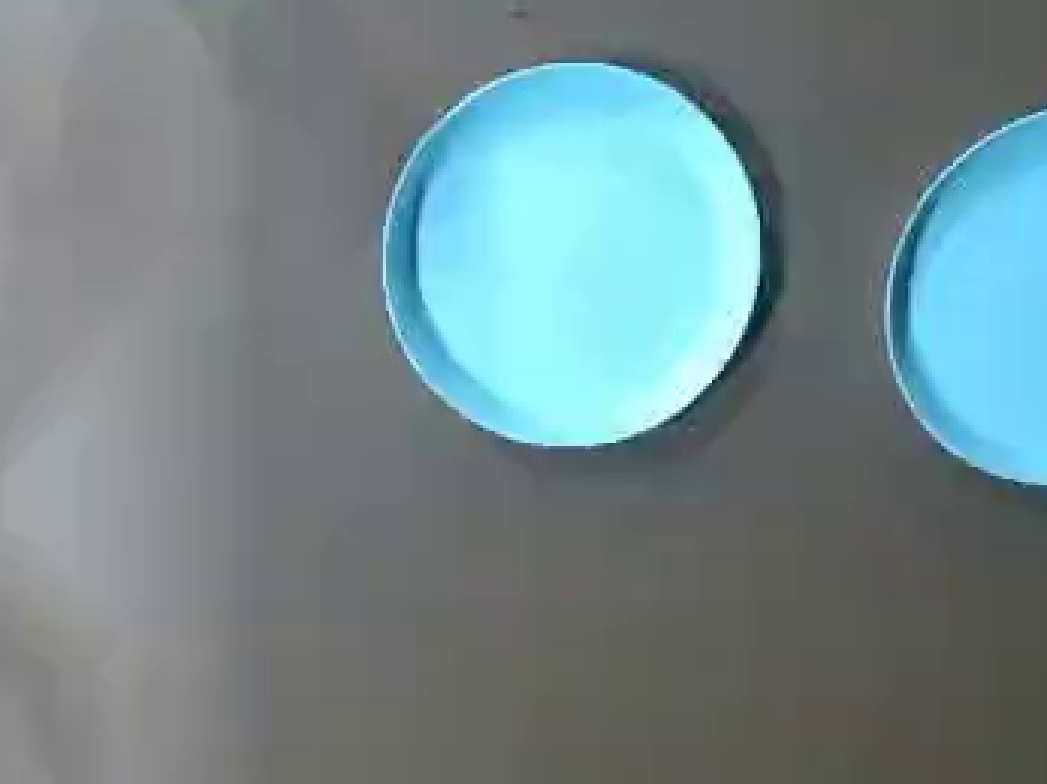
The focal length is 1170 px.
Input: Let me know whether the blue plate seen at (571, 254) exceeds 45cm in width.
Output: no
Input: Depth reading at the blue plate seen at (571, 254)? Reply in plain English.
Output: 59.2cm, roughly.
